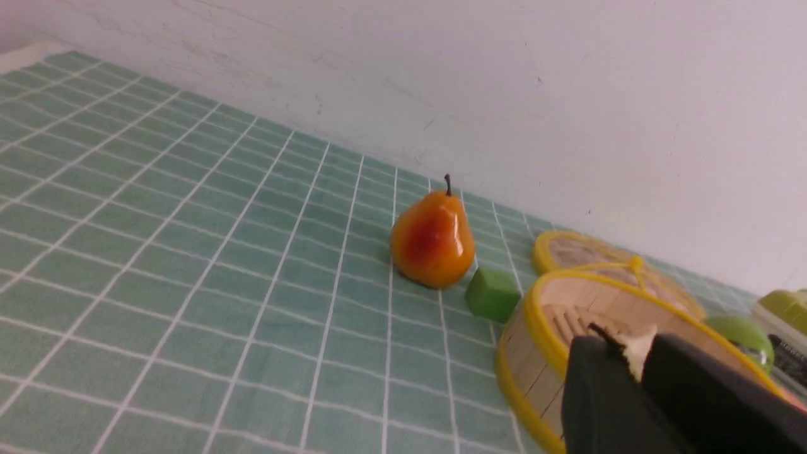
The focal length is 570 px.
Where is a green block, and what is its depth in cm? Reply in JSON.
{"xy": [492, 294], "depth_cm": 49.8}
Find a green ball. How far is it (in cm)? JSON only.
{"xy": [738, 328], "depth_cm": 54.5}
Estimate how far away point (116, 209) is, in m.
0.450
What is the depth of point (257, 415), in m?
0.320
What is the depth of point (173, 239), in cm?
44.0
